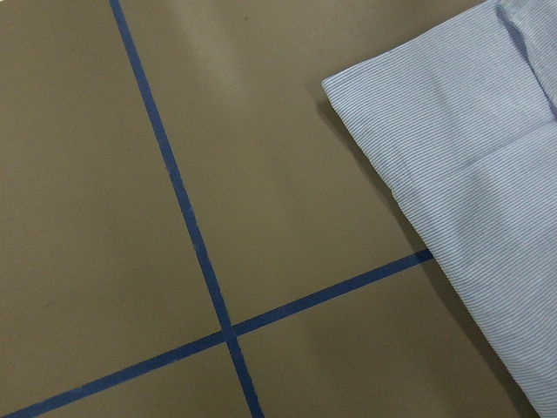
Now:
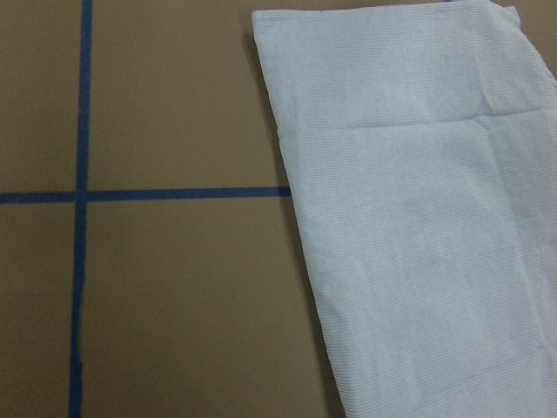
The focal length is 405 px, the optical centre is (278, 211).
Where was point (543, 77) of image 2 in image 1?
out of view
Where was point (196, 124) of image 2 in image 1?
[311, 219]
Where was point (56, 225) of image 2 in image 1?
[216, 371]
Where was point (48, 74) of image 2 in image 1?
[157, 222]
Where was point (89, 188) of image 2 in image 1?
[233, 322]
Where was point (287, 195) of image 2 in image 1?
[428, 259]
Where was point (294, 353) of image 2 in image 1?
out of view
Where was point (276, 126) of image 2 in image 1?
[389, 190]
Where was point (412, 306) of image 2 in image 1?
out of view
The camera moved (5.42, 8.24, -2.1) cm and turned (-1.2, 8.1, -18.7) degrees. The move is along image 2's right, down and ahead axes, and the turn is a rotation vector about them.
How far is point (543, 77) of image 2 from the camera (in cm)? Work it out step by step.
Same point in image 1: out of view, so can't triangulate
Depth ≈ 48.2 cm
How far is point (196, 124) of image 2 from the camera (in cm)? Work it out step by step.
Same point in image 1: (311, 219)
Lens distortion: small
Corrected for the turn = (311, 219) rotated by (1.2, -8.1, 18.7) degrees = (252, 212)
Parallax in y = 212 − 124 = 88 px
Pixels from centre = 212 − 211 = 1 px
Depth = (focal length × move down − pixels from centre × move ahead) / parallax = (405 × 8.24 − 1 × (-2.1)) / 88 = (3337.2 − (-2.1)) / 88 = 3339.3 / 88 = 37.9 cm
